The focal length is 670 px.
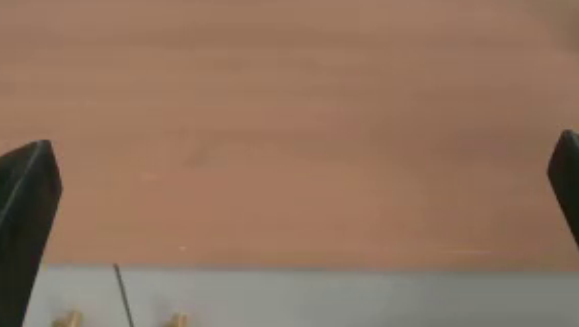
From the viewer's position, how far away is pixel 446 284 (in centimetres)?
45.4

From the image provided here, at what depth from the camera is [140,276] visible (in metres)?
0.449

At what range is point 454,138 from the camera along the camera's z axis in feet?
1.709

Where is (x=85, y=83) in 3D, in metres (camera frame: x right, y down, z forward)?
(-0.175, -0.068, 0.567)

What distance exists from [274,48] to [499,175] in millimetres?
238

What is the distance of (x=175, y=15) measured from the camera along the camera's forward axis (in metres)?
0.662

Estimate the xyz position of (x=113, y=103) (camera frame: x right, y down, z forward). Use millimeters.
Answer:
(-145, -48, 547)

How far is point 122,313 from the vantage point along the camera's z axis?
1.598 ft

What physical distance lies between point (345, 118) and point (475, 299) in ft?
0.559

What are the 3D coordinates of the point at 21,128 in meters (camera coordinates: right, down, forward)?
(-0.211, -0.027, 0.516)

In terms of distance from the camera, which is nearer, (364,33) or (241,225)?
(241,225)

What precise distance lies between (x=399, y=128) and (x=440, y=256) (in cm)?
12.8

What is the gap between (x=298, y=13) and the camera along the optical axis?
670 mm

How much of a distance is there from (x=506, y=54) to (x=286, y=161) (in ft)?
0.832

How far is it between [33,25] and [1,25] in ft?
0.106

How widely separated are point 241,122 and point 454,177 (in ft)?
0.553

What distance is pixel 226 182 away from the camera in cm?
47.7

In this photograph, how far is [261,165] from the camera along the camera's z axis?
49.2 cm

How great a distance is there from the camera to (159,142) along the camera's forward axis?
1.665ft
